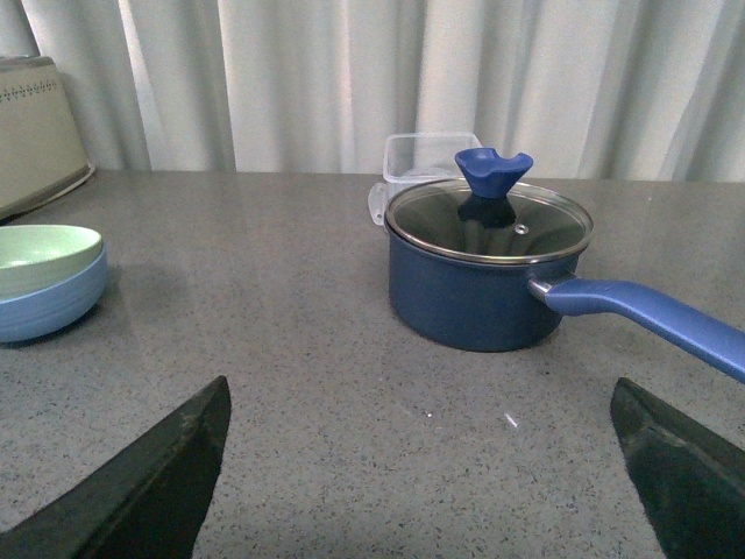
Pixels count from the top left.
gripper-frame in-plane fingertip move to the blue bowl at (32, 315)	left by 27.2 cm, down by 12.8 cm
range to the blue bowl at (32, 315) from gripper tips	37.2 cm
